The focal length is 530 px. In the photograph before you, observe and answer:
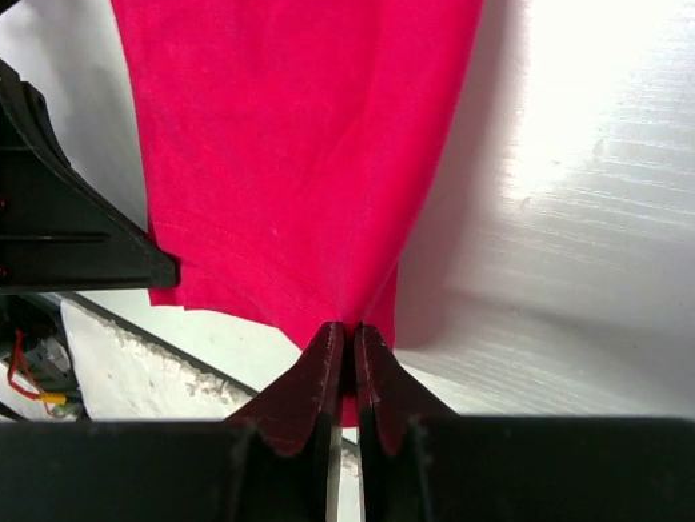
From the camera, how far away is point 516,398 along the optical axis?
0.563ft

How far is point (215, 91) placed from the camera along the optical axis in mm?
202

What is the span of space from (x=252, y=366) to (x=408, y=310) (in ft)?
0.346

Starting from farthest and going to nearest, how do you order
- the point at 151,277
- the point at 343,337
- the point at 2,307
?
the point at 2,307
the point at 151,277
the point at 343,337

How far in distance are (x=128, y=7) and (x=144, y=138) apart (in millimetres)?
54

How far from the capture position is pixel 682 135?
0.121 metres

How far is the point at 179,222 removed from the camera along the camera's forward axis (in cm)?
23.8

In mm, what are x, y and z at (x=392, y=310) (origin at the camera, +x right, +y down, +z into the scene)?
(16, 18, 187)

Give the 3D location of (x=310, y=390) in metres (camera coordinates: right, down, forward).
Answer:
(-0.007, 0.023, 0.092)

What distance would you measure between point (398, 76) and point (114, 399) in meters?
0.324

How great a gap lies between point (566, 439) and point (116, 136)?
28.0cm

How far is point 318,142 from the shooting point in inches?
7.18

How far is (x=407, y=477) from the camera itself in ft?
0.102

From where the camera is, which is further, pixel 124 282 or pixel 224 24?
pixel 124 282

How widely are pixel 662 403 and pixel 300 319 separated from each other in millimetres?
127

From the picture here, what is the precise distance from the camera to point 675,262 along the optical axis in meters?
0.130

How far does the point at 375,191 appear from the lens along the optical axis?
16.9 cm

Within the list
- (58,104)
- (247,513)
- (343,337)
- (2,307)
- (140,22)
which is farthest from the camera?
(2,307)

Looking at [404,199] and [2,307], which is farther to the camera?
[2,307]

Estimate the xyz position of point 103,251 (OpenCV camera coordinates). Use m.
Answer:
(-0.111, -0.004, 0.239)

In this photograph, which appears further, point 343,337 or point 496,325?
point 496,325

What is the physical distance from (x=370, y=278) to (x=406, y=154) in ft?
0.143

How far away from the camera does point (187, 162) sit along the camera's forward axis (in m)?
0.224
